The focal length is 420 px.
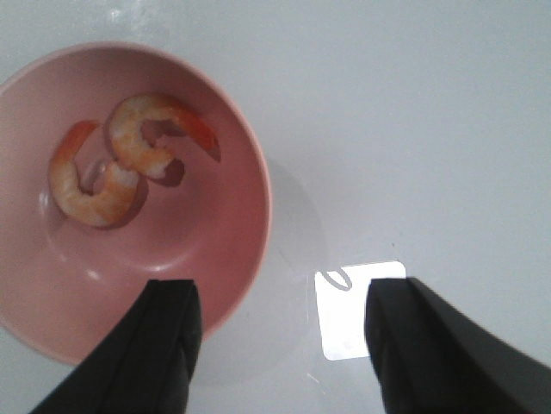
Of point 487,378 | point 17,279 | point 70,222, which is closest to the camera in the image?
point 487,378

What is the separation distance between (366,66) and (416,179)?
2.78 inches

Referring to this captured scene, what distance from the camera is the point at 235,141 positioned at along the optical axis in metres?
0.202

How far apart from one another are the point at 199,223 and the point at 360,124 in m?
0.107

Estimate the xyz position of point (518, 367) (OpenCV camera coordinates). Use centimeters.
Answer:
(4.3, 3.0, 7.5)

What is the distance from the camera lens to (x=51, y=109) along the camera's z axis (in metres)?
0.203

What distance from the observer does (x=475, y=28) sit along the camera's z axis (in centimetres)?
24.3

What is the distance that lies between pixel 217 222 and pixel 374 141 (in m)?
0.101

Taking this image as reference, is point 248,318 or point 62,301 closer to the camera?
point 62,301

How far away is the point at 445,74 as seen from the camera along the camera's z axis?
244 millimetres

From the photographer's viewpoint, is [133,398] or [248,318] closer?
[133,398]

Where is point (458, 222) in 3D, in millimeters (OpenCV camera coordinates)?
(107, 15, 245)

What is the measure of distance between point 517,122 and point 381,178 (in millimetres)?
83

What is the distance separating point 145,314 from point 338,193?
16.4cm

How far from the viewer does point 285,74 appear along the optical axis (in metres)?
0.241

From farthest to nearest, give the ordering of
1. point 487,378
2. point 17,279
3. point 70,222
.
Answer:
point 70,222, point 17,279, point 487,378

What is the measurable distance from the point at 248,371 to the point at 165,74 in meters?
0.169

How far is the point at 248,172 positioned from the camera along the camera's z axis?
0.199 meters

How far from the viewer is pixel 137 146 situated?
22.6 cm

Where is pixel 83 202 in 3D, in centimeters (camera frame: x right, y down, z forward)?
(-10.0, 0.3, 22.6)

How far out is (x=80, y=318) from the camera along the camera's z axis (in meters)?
0.201

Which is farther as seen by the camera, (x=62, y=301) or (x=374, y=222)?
(x=374, y=222)

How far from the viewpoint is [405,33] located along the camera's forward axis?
0.798 ft
